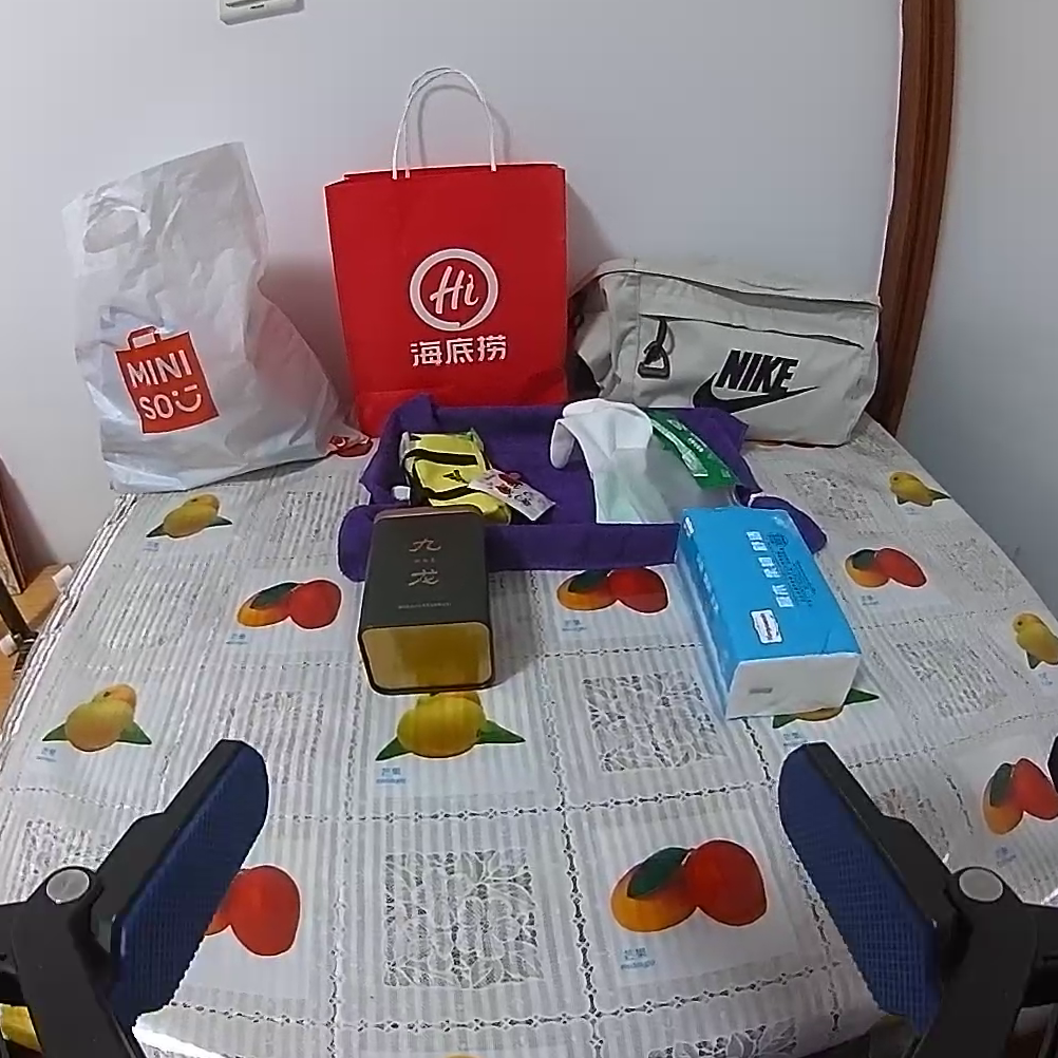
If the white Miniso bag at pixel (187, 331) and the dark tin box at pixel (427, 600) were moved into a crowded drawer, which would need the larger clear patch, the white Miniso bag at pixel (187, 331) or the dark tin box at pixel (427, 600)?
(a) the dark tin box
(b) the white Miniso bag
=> (b)
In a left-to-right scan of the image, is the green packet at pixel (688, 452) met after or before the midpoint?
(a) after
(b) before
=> (a)
